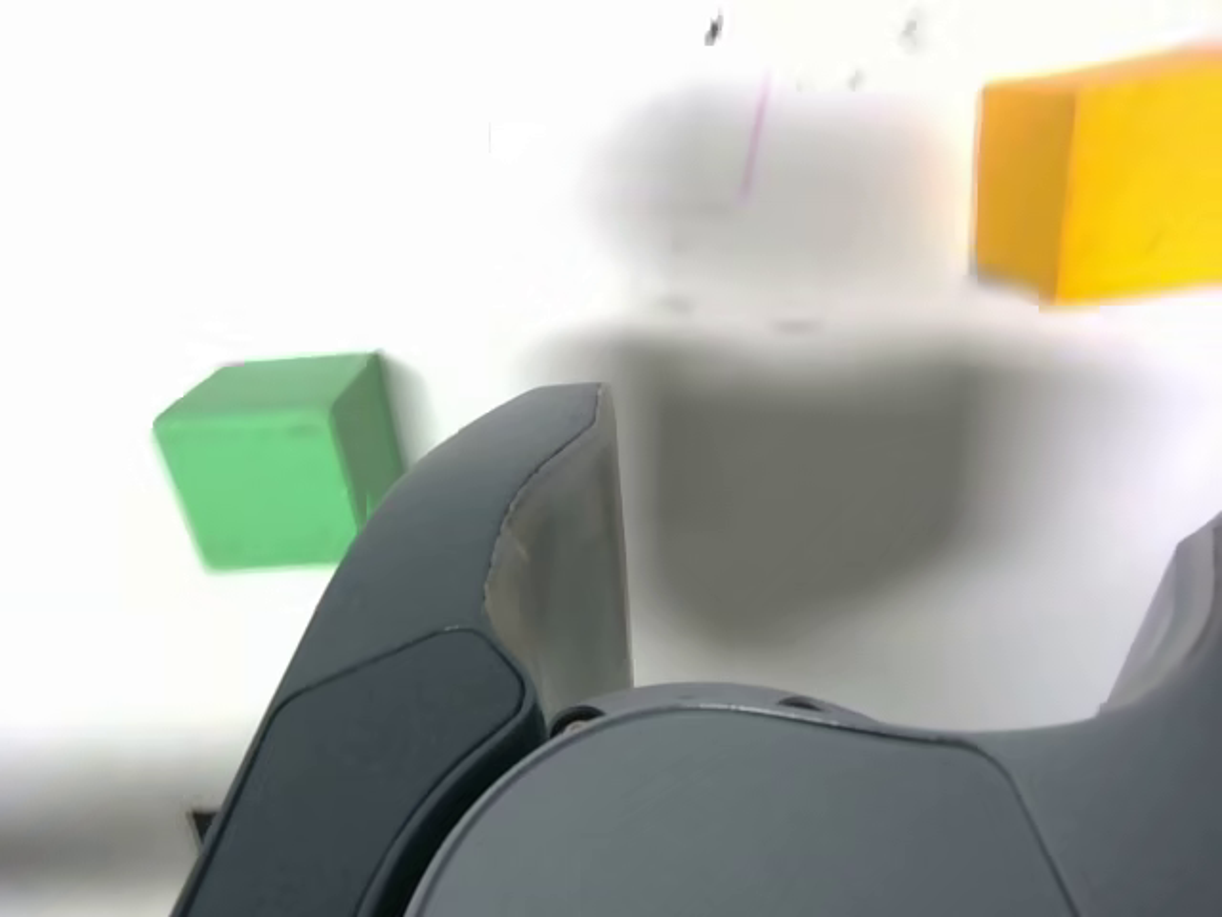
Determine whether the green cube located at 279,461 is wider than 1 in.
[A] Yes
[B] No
A
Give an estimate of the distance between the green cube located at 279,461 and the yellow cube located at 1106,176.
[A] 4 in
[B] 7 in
B
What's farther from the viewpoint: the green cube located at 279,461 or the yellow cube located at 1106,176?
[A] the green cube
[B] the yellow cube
A
